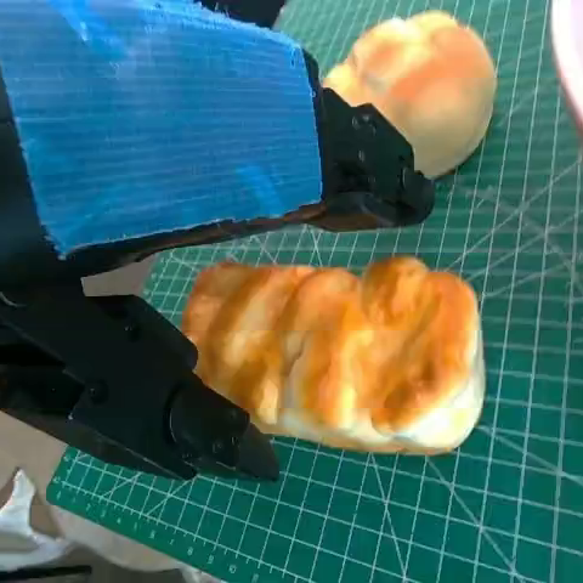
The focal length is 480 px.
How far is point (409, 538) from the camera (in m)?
0.144
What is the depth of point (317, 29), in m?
0.316
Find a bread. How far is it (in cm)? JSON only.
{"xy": [338, 358], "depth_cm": 13.8}
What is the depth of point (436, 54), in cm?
18.5
